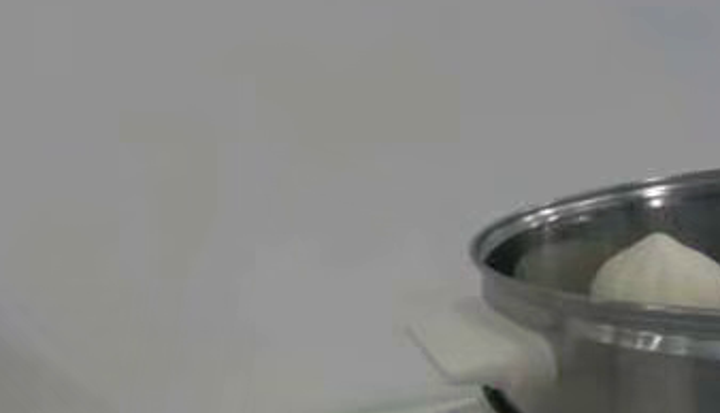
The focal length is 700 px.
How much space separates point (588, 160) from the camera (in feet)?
2.234

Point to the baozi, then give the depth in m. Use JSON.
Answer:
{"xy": [661, 271], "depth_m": 0.434}

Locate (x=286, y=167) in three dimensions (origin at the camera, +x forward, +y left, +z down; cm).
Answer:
(65.2, 6.9, -3.6)

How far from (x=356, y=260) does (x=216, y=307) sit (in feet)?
0.468

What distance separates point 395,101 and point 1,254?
0.398m

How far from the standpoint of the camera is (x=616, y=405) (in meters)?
0.277

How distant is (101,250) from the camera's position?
2.106ft

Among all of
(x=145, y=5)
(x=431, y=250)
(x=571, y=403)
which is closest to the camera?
(x=571, y=403)

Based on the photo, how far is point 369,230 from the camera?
2.199ft

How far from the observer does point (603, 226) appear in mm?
477

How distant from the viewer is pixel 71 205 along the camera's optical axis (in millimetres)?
632

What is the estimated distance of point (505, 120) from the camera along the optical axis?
2.192 ft

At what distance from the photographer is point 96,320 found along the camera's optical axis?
2.138 feet

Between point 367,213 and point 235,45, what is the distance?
195 mm

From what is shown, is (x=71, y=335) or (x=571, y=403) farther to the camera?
(x=71, y=335)

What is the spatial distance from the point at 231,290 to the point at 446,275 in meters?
0.206

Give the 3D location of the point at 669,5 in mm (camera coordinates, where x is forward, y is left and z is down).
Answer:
(666, -265, -172)

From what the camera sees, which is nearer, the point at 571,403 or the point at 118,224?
the point at 571,403
